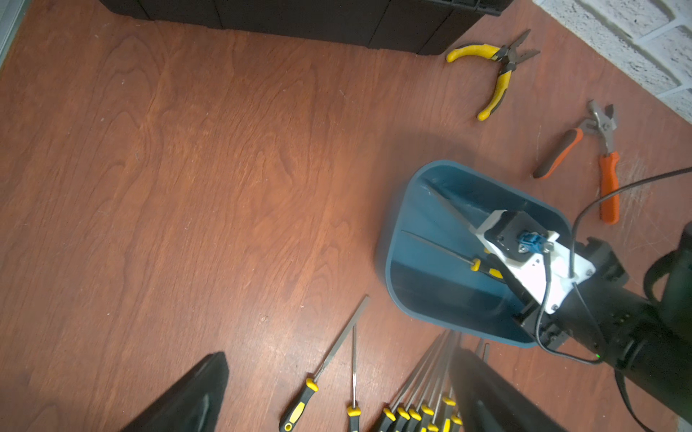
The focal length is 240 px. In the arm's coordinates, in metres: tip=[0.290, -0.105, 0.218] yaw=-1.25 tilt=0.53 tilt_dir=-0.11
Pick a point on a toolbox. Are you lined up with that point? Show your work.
Toolbox: pixel (445, 294)
Where the gripper would land: (300, 268)
Offset right in the image: about 0.198 m
Offset up in the image: about -0.042 m
Image right, in the arm's axes = (cos(yaw), sin(yaw)) = (cos(-1.25), sin(-1.25)) = (0.315, -0.949)
Image up, in the arm's axes = (-sin(yaw), cos(yaw)) = (0.949, 0.315)
Move = offset right * image right + offset up * image up = 0.198 * (0.315, -0.949) + (-0.042) * (0.949, 0.315) = (0.023, -0.201) m
Goal = tip + move = (0.290, -0.105) + (0.023, -0.201) = (0.313, -0.306) m
Length of the move = sqrt(0.023^2 + (-0.201)^2) = 0.202 m
Lined up (within 0.02 m)? 0.202 >= 0.02, so no
